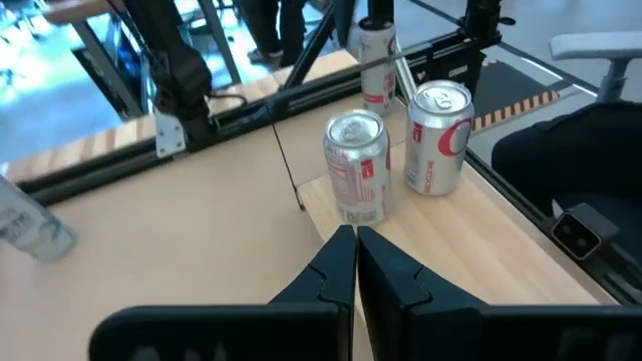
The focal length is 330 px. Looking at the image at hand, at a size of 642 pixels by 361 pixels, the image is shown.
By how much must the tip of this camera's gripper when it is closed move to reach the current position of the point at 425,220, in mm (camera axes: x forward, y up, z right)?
(252, -21, 103)

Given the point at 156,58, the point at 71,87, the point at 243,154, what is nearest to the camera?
the point at 156,58

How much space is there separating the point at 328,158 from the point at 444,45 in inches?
19.65

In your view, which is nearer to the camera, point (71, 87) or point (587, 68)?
point (587, 68)

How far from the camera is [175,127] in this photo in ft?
1.879

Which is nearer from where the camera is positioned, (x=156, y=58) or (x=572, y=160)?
(x=156, y=58)

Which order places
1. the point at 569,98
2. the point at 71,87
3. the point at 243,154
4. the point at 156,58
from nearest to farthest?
the point at 156,58 → the point at 243,154 → the point at 569,98 → the point at 71,87

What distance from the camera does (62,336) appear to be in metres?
0.384

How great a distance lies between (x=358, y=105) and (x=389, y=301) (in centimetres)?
57.4

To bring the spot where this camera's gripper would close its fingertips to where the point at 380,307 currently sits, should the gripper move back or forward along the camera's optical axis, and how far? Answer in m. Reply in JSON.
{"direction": "back", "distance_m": 0.035}

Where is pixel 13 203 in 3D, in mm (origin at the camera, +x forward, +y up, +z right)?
(399, -23, -386)

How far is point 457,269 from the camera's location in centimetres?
32.0

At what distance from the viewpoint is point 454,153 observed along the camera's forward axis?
0.328m

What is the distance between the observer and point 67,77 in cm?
286.1

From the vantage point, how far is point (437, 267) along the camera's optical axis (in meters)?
0.325

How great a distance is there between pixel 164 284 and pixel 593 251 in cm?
49.4

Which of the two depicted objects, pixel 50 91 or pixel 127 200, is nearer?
pixel 127 200

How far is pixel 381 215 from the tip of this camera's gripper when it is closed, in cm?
25.4

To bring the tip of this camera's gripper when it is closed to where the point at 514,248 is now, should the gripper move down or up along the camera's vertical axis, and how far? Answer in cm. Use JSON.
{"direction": "down", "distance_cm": 4.5}

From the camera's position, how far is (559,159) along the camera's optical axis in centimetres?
64.3

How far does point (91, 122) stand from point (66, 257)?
2244mm

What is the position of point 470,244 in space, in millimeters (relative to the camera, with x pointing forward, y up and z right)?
(334, -62, 152)

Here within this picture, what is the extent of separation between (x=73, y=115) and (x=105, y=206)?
2.393m

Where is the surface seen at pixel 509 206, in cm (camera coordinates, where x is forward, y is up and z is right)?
(41.1, -2.8, 23.5)

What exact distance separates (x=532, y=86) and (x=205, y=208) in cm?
200.2

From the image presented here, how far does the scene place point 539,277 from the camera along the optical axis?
0.305 metres

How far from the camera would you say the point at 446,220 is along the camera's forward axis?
357 mm
